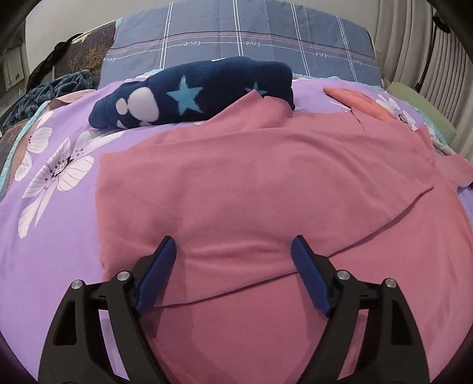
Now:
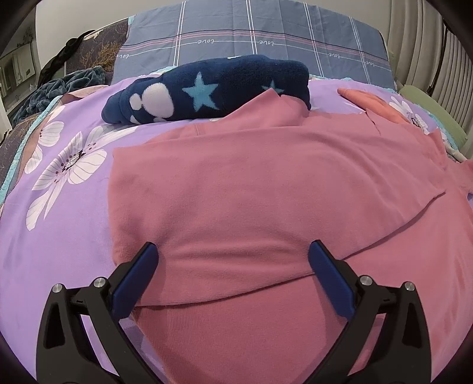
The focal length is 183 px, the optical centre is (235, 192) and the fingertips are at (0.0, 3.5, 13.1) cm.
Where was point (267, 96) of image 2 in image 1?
[250, 98]
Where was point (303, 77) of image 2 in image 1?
[286, 78]
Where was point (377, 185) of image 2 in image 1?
[361, 183]
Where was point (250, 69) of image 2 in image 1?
[234, 71]
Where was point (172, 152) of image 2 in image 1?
[157, 157]
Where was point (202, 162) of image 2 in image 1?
[185, 167]
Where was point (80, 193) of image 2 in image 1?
[69, 200]
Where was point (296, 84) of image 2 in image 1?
[279, 85]
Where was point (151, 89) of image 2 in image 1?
[136, 93]
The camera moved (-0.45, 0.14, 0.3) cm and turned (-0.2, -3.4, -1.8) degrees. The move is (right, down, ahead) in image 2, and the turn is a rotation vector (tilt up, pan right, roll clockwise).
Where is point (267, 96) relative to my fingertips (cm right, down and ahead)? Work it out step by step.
In image 1: (250, 98)
Lens distortion: too large to triangulate
Depth by eye ~ 18.7 cm
Right of the camera ~ 3.7 cm
Down from the camera ~ -11.0 cm
From the fingertips = (right, down, depth) - fingertips = (3.7, -11.0, 18.7) - (0.0, 3.5, 13.1) = (3.7, -14.5, 5.6) cm
Between the fingers? no
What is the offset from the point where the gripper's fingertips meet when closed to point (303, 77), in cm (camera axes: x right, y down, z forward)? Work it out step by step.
In image 1: (286, 78)
Lens distortion: too large to triangulate
Depth by eye ~ 17.9 cm
Right of the camera ~ 8.3 cm
Down from the camera ~ -13.9 cm
From the fingertips = (right, down, depth) - fingertips = (8.3, -13.9, 17.9) - (0.0, 3.5, 13.1) = (8.3, -17.4, 4.8) cm
Between the fingers? no
